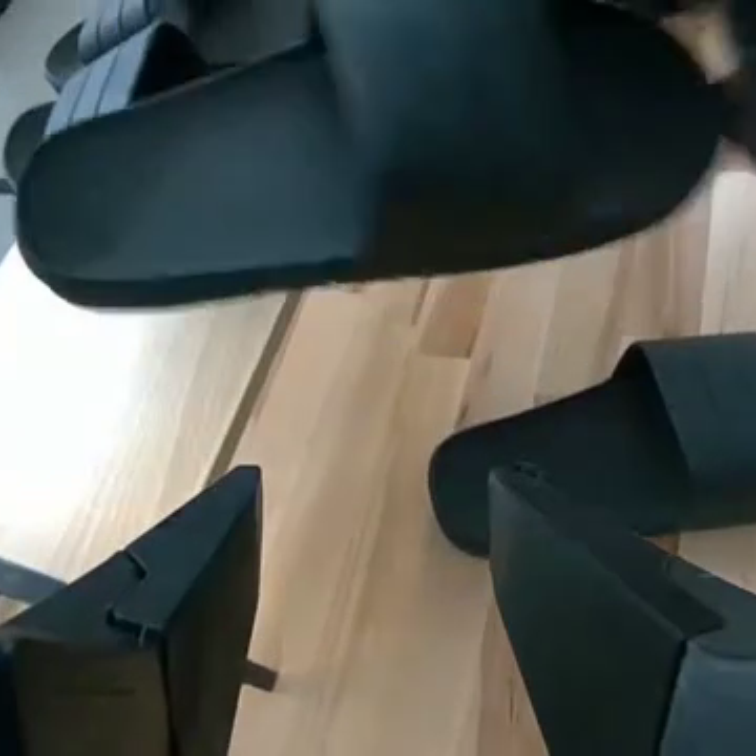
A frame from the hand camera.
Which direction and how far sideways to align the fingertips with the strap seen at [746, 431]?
0.194 meters to the right, roughly.
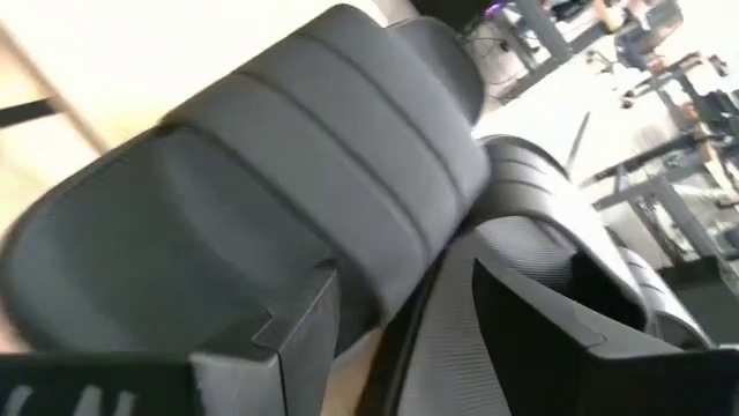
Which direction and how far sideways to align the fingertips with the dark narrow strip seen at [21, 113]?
0.235 meters to the left, roughly.
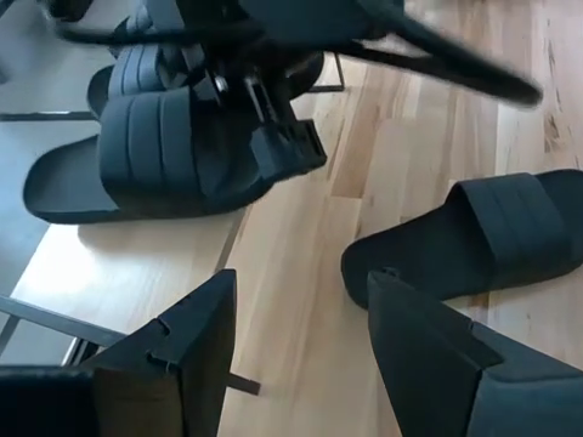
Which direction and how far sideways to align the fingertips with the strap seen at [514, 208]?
0.198 meters to the right, roughly.
